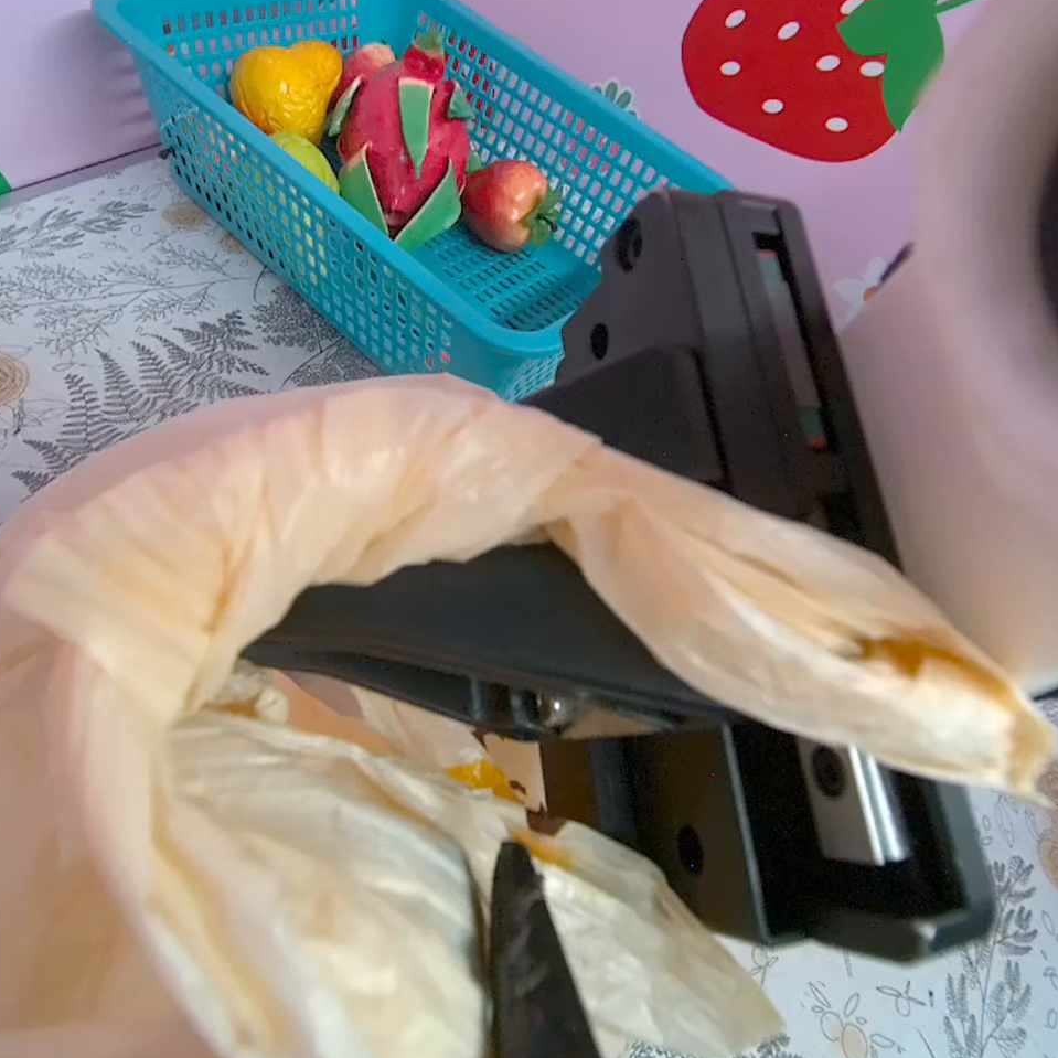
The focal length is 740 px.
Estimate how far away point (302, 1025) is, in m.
0.065
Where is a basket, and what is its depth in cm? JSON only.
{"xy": [458, 307], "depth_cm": 33.9}
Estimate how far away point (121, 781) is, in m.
0.064
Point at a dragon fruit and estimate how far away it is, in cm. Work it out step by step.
Pixel: (398, 118)
Edge pixels: (364, 81), (459, 204)
Span in the image = √((459 − 364)² + (204 − 81)²) = 155 px
True span ≈ 9.9 cm
Distance = focal length × true span ÷ span in the image = 740 × 9.9 ÷ 155 = 47.3 cm
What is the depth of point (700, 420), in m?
0.096
